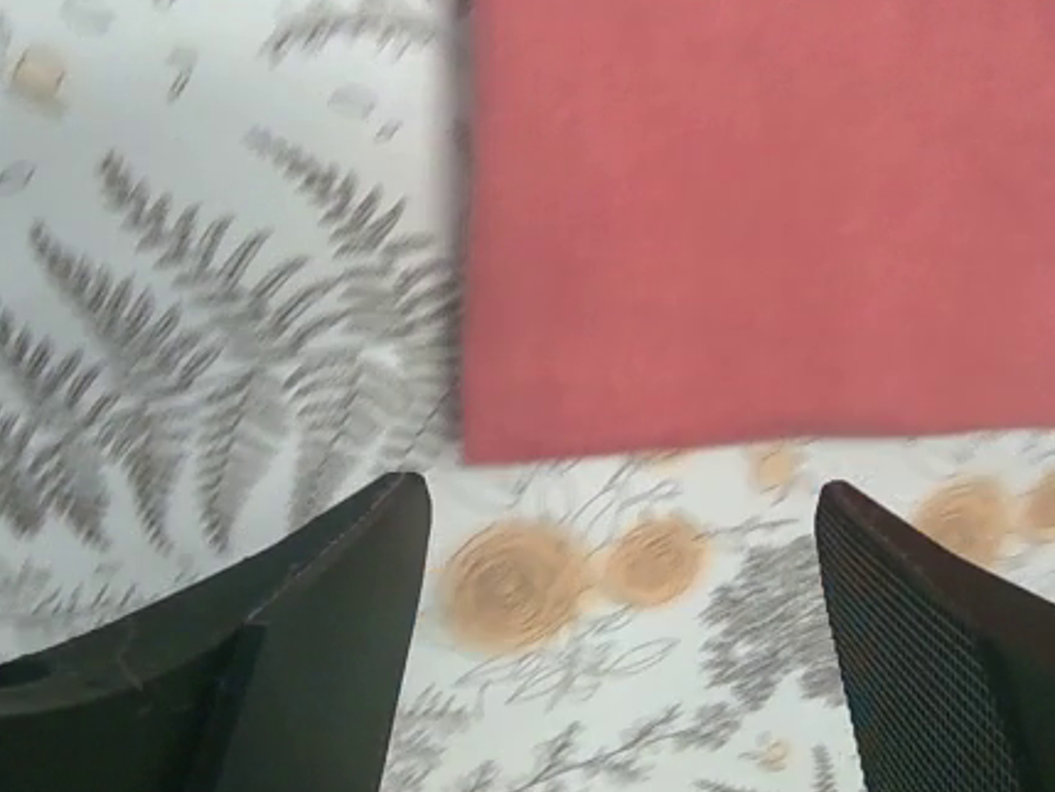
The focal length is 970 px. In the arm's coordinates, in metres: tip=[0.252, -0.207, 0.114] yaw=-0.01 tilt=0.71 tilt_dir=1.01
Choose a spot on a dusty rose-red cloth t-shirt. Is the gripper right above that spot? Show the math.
Dusty rose-red cloth t-shirt: pixel (906, 106)
Going straight down, the gripper lands at: (472, 372)
Offset right in the picture ≈ 0.108 m
Offset up in the picture ≈ 0.058 m
Picture right, in the arm's axes = (cos(yaw), sin(yaw)) = (cos(-0.01), sin(-0.01)) = (1.000, -0.010)
Picture up, in the arm's axes = (-sin(yaw), cos(yaw)) = (0.010, 1.000)
Move = offset right × picture right + offset up × picture up = 0.108 × (1.000, -0.010) + 0.058 × (0.010, 1.000) = (0.109, 0.057) m
Target = tip + move = (0.252, -0.207) + (0.109, 0.057) = (0.361, -0.150) m
Length of the move = √(0.109² + 0.057²) = 0.123 m
Lined up (within 0.02 m)? 0.123 ≥ 0.02, so no
